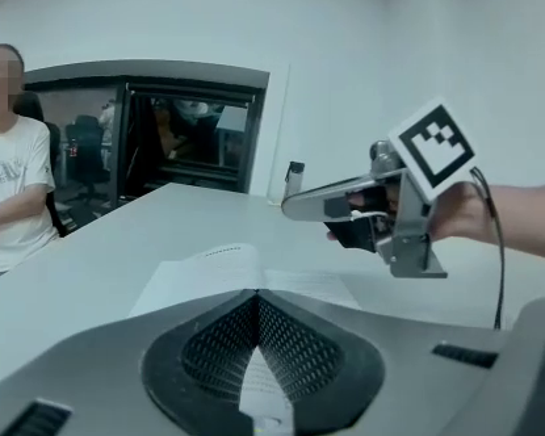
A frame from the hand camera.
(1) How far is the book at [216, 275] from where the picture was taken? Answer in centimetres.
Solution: About 33.3 cm
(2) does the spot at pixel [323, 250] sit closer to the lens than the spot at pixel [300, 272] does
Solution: No
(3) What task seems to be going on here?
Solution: Handling an open book with hand-held grippers.
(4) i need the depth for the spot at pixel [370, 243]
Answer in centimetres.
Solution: About 22.3 cm
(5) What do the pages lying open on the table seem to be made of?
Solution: Paper.
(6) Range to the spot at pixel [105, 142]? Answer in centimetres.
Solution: About 107.6 cm
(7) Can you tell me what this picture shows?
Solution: A gripper's-eye view of a pale table with an open book on it, a hand holding another gripper device with a black-and-white marker on the right, and a person in a white shirt sitting on the left.
